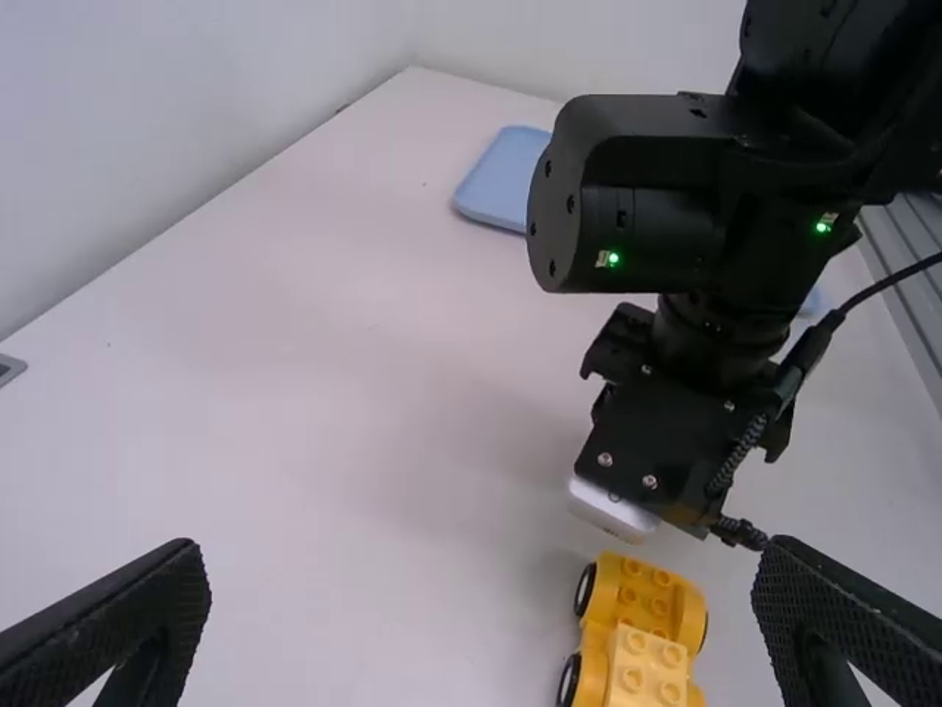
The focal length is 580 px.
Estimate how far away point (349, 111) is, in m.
0.736
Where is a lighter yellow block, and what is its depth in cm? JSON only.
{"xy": [648, 670], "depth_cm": 24.5}
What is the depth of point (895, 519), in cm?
38.4
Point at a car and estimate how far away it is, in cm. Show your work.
Position in the image: (643, 601)
Edge pixels: (580, 630), (705, 634)
Apparent size = √((705 − 580)² + (634 − 630)²) = 125 px
True size ≈ 6.0 cm
Distance from the camera = focal length × true size ÷ apparent size = 580 × 6.0 ÷ 125 = 27.8 cm
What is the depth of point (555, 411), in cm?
40.4
